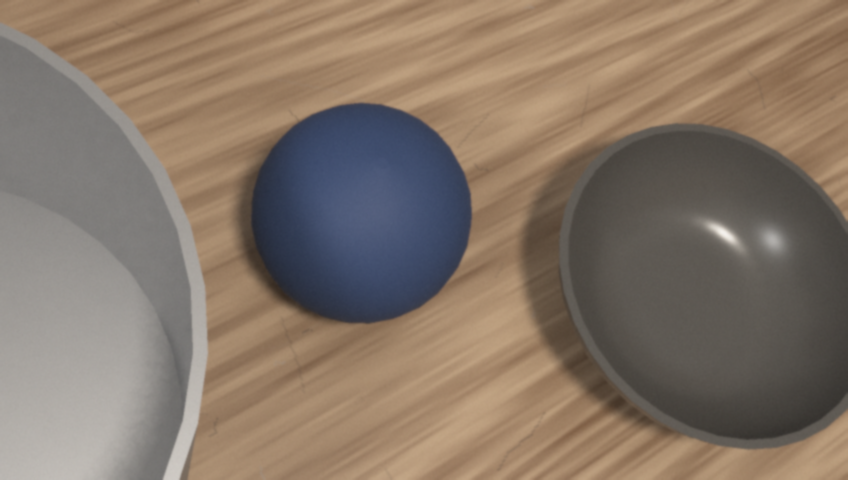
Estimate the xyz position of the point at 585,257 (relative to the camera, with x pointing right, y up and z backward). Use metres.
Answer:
(0.056, -0.006, -0.326)

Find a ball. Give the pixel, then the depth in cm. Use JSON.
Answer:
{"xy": [361, 213], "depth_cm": 25.5}

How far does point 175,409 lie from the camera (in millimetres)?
282

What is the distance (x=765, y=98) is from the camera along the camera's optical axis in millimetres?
386

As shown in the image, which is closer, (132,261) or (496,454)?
(132,261)

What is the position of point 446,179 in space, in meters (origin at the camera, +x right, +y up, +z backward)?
(0.006, 0.017, -0.268)

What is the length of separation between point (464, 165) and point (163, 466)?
14.6 cm

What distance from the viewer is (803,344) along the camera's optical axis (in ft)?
1.081

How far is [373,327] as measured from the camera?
31.0cm

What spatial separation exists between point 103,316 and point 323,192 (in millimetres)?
85

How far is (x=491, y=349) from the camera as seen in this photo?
31.7cm

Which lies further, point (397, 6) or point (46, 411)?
point (397, 6)

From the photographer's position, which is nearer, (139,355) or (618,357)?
(139,355)

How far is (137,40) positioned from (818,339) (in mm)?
259

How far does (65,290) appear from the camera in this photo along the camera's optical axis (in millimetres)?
288

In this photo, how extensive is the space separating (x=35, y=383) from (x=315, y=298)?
8.6cm

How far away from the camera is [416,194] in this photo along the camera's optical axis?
26.0cm

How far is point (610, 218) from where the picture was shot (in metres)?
0.335
